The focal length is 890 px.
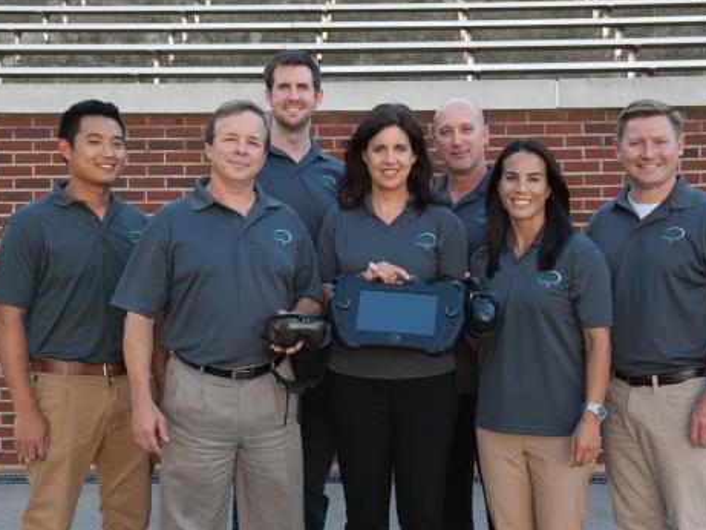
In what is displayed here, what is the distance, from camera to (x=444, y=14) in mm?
7020

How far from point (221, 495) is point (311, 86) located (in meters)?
1.62

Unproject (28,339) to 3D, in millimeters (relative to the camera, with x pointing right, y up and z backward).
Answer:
(-1160, -266, -3204)

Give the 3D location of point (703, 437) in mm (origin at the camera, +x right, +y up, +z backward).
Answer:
(1167, -573, -2945)

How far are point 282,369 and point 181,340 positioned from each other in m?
0.36

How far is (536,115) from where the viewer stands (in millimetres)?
5442

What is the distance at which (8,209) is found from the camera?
5.53 meters

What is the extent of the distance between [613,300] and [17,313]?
6.85 feet

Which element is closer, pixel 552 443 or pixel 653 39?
pixel 552 443

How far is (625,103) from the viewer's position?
5.35 metres

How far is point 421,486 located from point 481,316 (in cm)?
65

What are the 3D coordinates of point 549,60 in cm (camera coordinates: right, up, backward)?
(140, 146, -638)

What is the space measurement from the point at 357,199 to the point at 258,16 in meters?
4.15

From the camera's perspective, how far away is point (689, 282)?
3.03 m

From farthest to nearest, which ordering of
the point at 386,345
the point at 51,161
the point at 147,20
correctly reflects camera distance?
the point at 147,20 > the point at 51,161 > the point at 386,345

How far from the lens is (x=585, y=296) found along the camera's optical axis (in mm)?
2961

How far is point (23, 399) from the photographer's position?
10.2 feet

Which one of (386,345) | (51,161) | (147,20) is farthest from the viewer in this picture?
(147,20)

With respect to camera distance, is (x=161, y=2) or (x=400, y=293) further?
(x=161, y=2)

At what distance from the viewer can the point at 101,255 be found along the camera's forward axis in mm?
3196

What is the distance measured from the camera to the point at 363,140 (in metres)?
3.21

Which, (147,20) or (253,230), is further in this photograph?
(147,20)

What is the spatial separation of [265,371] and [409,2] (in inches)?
193
